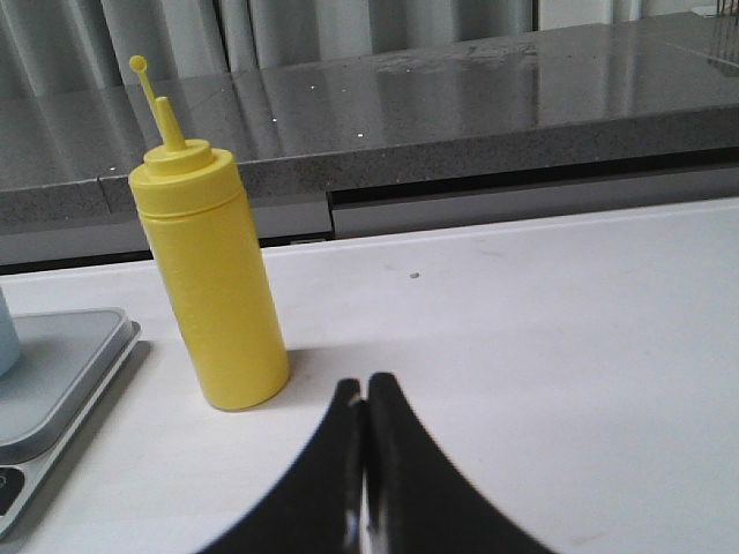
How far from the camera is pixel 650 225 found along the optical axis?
52.4 cm

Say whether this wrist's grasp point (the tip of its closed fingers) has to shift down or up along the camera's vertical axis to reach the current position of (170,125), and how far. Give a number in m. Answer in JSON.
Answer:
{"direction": "up", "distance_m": 0.108}

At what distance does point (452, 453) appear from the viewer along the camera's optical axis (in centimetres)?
32.3

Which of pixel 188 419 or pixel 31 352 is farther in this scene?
pixel 31 352

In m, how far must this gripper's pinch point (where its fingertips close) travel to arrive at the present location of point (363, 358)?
0.295

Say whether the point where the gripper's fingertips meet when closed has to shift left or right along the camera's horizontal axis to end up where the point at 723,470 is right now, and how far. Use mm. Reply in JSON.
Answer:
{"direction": "right", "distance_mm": 177}

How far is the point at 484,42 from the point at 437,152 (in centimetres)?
55.6

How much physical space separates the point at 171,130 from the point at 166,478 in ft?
0.660

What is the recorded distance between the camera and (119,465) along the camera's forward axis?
350 mm

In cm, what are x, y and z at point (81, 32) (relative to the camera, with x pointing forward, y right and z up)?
(103.5, -53.1, 42.0)

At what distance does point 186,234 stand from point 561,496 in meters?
0.240

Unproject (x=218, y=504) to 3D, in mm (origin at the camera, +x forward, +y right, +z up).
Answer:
(314, -86, -133)

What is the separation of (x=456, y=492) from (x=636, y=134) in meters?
0.521

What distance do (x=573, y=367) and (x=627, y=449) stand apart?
0.233 feet

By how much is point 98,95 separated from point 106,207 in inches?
21.68

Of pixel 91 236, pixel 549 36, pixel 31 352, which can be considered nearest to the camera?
pixel 31 352

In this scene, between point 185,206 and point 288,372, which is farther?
point 288,372

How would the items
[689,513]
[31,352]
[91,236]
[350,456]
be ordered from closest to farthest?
[350,456] < [689,513] < [31,352] < [91,236]

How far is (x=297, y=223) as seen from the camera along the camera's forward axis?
1.952 ft

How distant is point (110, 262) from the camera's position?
0.634m

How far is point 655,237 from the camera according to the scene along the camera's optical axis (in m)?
0.504

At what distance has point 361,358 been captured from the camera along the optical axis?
16.14 inches

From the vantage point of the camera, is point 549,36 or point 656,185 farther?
point 549,36

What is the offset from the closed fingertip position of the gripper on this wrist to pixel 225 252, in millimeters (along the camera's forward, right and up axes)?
(204, -85, 39)

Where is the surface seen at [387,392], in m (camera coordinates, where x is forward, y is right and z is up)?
(0.104, 0.002, -0.024)

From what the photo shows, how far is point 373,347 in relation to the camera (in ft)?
1.375

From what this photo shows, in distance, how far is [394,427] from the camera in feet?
0.297
